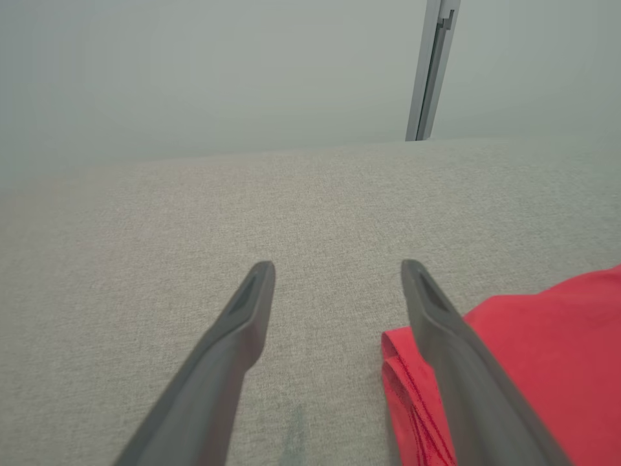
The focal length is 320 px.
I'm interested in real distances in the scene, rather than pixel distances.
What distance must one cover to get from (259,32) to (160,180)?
352mm

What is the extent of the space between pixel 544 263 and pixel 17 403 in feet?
1.131

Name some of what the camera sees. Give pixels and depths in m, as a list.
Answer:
- garment [609,336]: 0.166 m

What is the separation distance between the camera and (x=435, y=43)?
622mm

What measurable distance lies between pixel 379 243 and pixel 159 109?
0.533 m

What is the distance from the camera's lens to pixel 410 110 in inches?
26.97

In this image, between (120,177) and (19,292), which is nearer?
(19,292)

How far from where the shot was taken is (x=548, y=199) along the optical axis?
11.26 inches

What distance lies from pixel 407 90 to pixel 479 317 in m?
0.603

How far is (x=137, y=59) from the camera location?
0.553 metres

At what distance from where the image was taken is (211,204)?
12.04 inches

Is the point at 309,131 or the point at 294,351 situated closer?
the point at 294,351

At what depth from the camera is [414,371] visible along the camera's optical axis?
0.499ft

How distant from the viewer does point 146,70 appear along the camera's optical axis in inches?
22.21

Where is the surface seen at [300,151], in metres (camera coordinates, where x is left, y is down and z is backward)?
(0.012, -0.105, -0.415)

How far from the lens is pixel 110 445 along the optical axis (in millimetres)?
153

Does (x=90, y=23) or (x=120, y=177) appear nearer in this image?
(x=120, y=177)

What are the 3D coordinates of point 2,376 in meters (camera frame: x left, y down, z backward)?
(0.176, 0.082, -0.184)
